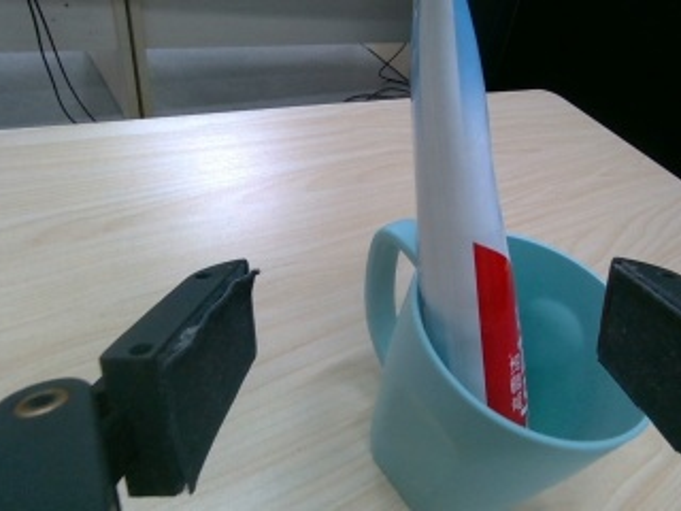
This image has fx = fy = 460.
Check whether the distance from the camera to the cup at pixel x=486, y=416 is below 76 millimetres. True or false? false
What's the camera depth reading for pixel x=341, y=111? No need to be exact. 434 millimetres
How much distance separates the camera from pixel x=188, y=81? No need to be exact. 1670 millimetres
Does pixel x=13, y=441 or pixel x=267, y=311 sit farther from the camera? pixel x=267, y=311
